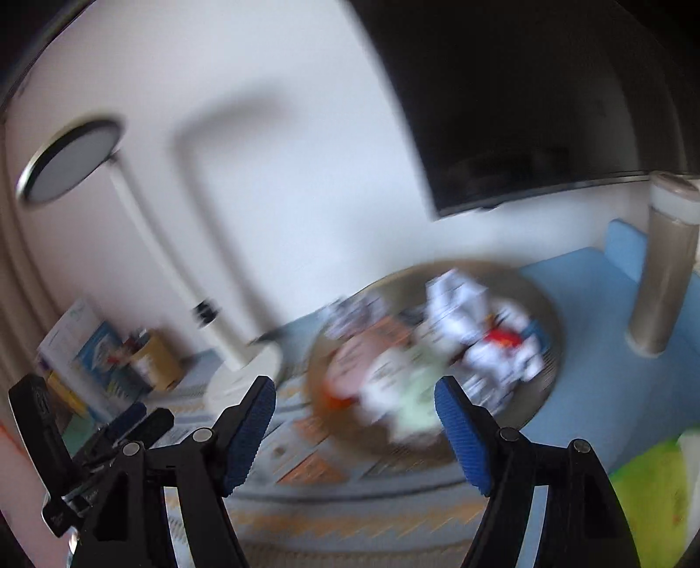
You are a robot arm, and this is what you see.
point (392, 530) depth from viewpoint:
6.6 inches.
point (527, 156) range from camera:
8.6 inches.
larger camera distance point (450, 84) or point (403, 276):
Point (403, 276).
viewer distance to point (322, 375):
11.1 inches.
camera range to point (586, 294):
10.8 inches.
